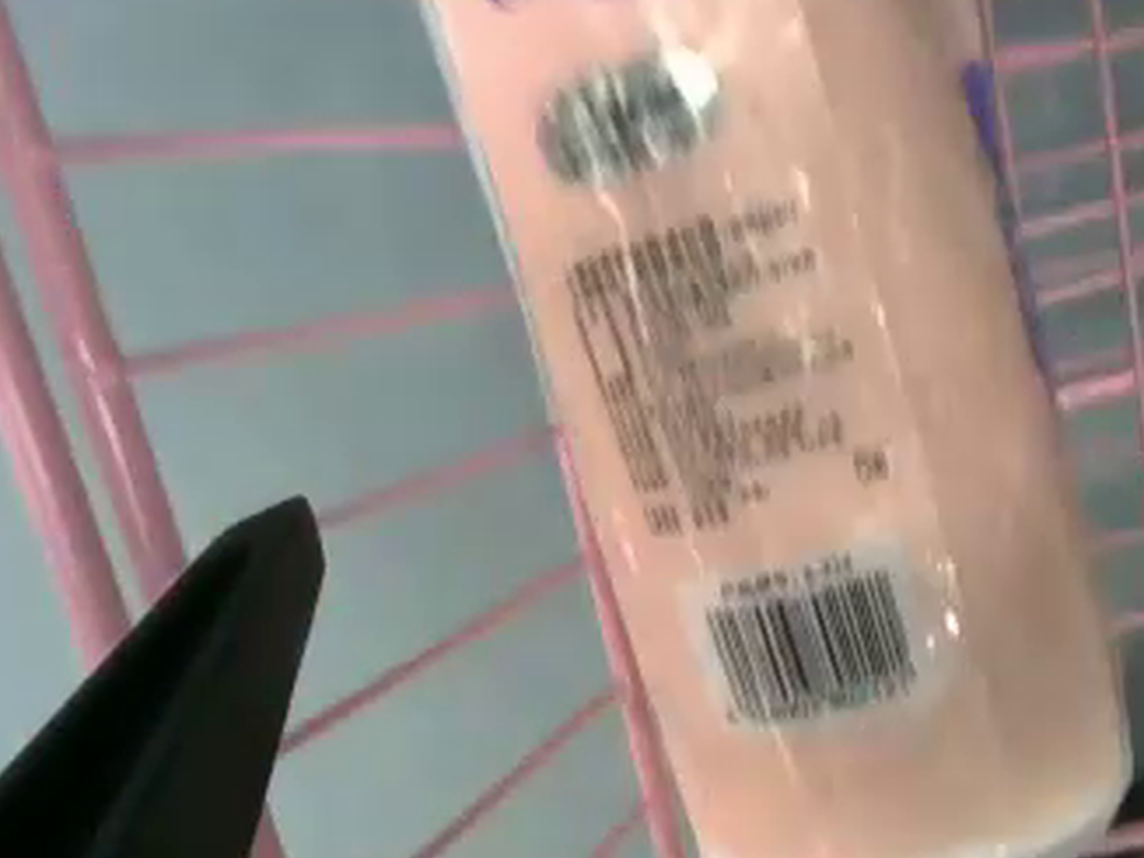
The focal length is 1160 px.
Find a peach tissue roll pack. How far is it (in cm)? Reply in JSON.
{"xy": [704, 89], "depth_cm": 16.0}
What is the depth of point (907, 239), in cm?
16.6
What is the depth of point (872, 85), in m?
0.16
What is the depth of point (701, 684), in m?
0.19
